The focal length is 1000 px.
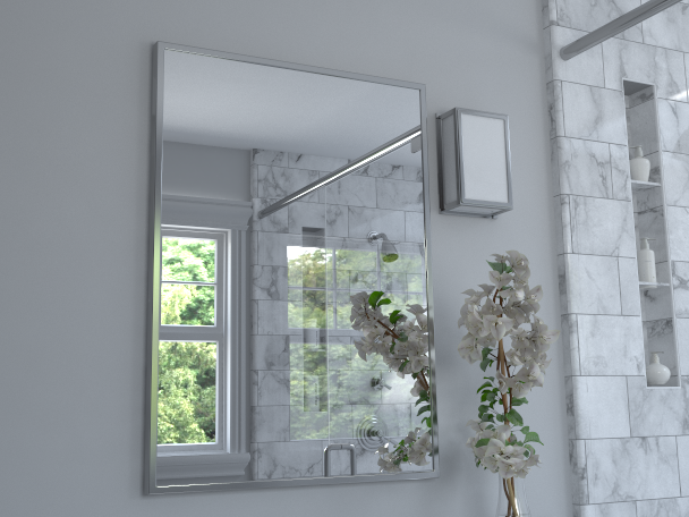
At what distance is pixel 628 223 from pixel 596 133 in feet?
2.50

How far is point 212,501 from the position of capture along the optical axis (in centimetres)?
217

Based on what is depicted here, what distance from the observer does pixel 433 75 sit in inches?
102

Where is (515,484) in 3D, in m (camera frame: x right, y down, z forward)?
(0.39, 0.51, 2.28)

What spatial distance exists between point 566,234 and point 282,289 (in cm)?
83

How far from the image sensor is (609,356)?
551 centimetres

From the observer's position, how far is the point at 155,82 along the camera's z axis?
223 cm

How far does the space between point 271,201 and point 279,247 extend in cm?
11

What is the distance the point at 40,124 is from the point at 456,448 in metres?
1.22

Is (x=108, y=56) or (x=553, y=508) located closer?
(x=108, y=56)

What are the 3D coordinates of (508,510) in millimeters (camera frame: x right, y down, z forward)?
(370, 568, 2270)

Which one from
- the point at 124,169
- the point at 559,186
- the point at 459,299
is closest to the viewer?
the point at 124,169

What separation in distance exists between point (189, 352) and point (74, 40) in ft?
2.35

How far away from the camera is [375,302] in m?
2.39

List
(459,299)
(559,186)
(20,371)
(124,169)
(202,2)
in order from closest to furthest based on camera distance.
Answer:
(20,371), (124,169), (202,2), (459,299), (559,186)

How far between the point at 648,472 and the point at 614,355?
0.72 metres

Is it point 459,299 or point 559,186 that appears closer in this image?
point 459,299

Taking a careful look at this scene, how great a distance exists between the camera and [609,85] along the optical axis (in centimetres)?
647

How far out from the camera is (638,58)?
644cm

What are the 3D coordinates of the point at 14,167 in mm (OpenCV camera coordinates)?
(-675, -188, 2095)

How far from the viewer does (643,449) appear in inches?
201

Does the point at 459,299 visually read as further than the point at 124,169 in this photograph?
Yes

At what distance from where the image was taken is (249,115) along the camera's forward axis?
232 centimetres
